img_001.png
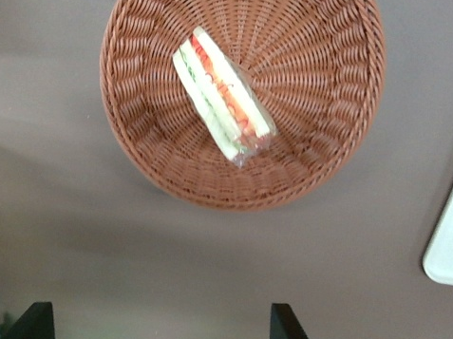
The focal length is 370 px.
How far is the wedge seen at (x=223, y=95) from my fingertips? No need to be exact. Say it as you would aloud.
twenty-four centimetres
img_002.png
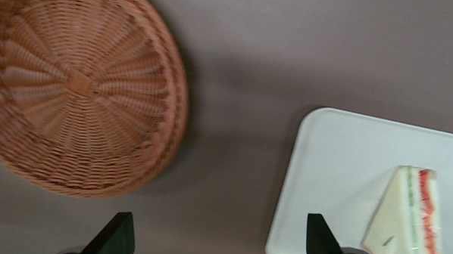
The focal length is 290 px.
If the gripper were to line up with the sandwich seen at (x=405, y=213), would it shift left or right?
right
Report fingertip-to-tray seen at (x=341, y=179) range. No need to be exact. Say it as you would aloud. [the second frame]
twenty-nine centimetres
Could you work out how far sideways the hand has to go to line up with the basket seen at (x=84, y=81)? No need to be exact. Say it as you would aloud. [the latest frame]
nineteen centimetres to the left
